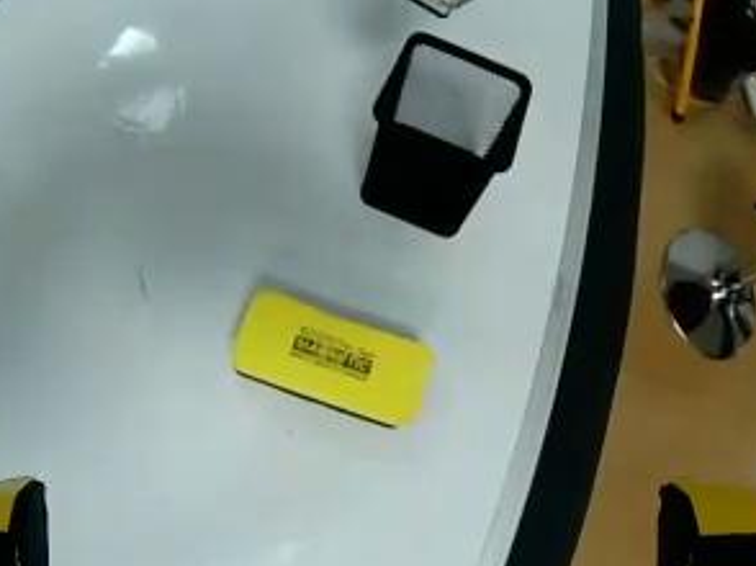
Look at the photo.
the yellow eraser grip opening (centimetres)	5
camera range to the yellow eraser (centimetres)	30
longest side of the yellow eraser (centimetres)	11
